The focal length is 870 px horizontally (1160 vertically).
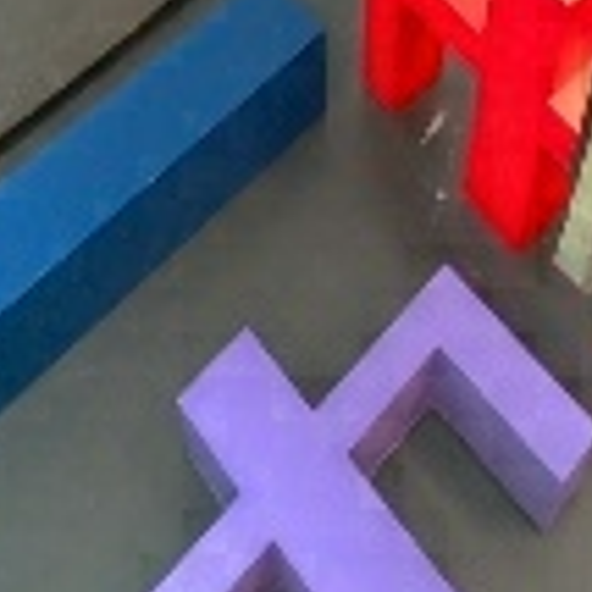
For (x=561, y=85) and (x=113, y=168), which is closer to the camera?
(x=561, y=85)

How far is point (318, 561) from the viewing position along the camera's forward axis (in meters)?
0.26

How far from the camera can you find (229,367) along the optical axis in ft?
0.94

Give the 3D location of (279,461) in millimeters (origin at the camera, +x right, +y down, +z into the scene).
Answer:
(-5, 38, 273)

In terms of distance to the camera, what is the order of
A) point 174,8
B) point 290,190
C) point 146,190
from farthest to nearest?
point 174,8, point 290,190, point 146,190

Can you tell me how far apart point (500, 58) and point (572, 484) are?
11.0 cm

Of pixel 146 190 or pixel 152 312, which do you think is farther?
pixel 152 312

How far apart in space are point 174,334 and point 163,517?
54 millimetres

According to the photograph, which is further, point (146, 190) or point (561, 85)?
point (146, 190)

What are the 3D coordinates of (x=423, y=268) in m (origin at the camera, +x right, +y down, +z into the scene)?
(0.050, -0.008, 0.336)

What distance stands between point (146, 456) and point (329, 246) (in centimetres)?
9.3

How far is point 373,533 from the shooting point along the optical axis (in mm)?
262

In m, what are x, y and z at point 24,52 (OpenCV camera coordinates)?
(-0.113, -0.077, 0.364)

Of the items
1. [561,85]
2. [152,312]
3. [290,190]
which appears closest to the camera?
[561,85]

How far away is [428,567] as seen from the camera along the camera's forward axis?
0.843 feet

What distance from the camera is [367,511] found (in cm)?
26.5

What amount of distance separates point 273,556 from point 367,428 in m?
0.04

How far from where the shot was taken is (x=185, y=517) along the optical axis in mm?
299

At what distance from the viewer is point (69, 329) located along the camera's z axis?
321 mm

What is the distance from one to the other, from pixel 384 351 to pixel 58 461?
117mm

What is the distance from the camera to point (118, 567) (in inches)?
11.54

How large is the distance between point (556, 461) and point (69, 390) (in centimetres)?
17.1

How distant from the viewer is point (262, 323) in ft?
1.08
